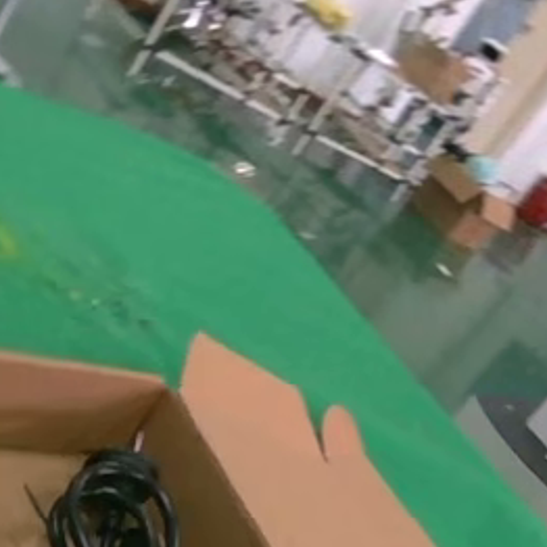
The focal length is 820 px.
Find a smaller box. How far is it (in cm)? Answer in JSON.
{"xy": [449, 199], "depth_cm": 547.8}
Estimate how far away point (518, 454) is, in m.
2.305
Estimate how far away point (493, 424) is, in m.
2.378
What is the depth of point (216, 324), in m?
0.647
